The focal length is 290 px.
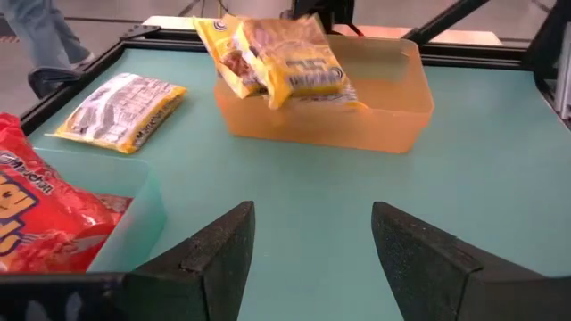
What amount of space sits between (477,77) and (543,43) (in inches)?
3.70

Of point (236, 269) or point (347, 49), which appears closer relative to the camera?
point (236, 269)

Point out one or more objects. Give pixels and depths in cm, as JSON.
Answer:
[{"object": "loose packet", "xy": [120, 111], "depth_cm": 37.7}]

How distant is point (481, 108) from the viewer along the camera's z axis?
1.322ft

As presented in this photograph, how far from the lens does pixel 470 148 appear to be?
1.155 ft

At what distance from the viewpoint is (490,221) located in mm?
282

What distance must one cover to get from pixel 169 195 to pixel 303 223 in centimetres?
14.6

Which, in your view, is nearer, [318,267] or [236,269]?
[236,269]

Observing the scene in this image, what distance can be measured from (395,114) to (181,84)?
330mm

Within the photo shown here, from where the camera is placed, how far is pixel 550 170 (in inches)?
12.83

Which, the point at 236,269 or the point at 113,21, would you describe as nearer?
the point at 236,269

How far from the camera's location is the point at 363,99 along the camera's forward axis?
415 millimetres

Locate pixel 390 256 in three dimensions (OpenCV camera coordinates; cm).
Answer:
(3.2, 2.9, 8.9)

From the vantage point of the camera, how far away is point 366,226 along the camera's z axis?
11.00 inches

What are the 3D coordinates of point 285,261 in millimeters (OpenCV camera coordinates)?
(-2, 87, 256)

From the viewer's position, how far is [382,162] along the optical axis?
0.338 metres

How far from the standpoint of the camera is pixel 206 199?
12.01 inches

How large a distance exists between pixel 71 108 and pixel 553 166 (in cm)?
64.0
